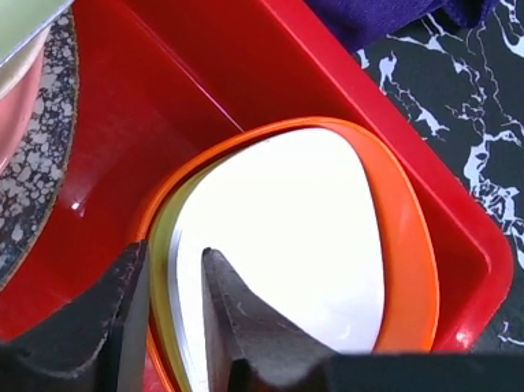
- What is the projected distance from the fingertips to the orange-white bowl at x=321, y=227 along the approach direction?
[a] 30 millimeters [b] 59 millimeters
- a
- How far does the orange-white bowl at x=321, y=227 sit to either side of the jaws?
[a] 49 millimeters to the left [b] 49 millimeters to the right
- b
